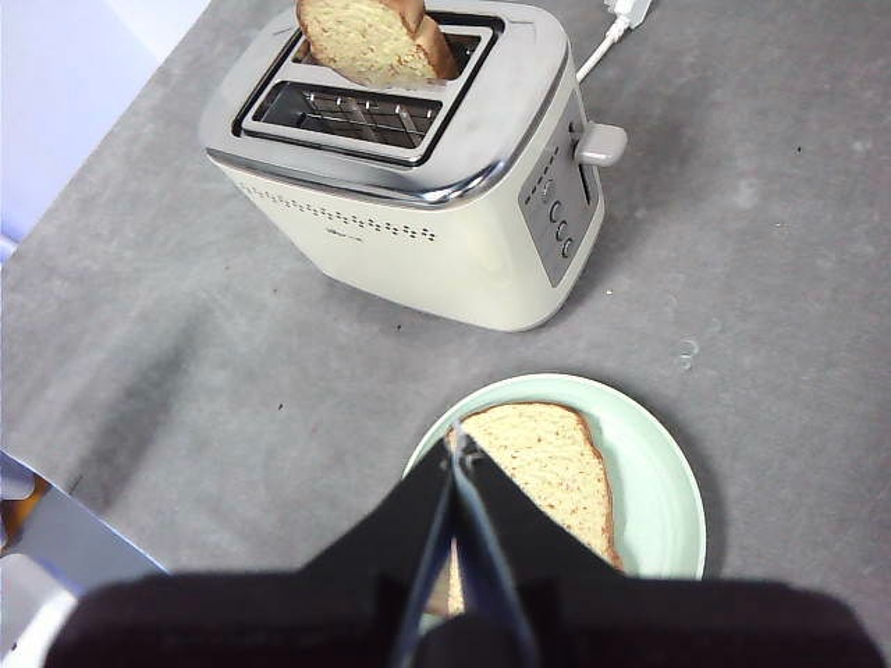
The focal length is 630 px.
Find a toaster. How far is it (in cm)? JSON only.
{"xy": [419, 183], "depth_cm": 34.5}
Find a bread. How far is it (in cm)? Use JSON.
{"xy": [543, 466], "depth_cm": 40.9}
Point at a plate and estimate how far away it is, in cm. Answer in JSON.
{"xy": [655, 487], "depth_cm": 40.1}
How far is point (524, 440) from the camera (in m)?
0.421
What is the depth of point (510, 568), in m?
0.081
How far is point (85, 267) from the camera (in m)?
0.708
